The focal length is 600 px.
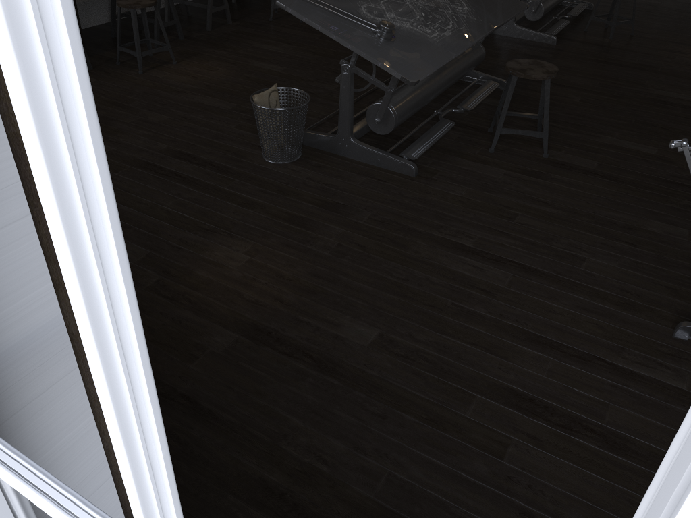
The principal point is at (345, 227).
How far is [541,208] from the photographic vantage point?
327 centimetres

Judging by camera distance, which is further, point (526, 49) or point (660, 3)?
point (660, 3)

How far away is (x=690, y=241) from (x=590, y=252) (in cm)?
57

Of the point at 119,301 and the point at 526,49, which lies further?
the point at 526,49

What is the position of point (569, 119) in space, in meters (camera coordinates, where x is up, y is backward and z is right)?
(0.78, -4.31, 1.61)

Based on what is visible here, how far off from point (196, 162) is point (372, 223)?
3.99ft

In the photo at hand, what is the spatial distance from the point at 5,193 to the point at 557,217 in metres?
2.95

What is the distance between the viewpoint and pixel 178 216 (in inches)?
122

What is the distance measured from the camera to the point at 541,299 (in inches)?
103

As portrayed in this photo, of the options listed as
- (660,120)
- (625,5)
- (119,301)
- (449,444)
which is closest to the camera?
(119,301)

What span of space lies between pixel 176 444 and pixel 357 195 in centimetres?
174

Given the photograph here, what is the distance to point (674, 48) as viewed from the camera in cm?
588

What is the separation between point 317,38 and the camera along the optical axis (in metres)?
5.84

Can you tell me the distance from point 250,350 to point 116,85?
10.2 feet

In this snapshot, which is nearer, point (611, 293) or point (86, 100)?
point (86, 100)

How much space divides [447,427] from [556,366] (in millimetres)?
545

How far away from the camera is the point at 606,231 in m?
3.09

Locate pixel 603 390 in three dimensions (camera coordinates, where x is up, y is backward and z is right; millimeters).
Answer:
(-598, -2190, 946)

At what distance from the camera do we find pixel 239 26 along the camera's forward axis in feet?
20.0

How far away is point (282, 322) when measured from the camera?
96.4 inches

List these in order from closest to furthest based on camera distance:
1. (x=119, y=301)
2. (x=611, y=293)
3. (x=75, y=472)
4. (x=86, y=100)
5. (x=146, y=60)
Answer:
(x=86, y=100), (x=119, y=301), (x=75, y=472), (x=611, y=293), (x=146, y=60)

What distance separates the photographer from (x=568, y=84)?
16.2 feet

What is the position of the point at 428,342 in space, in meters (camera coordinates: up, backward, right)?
(-0.46, -2.38, 0.33)
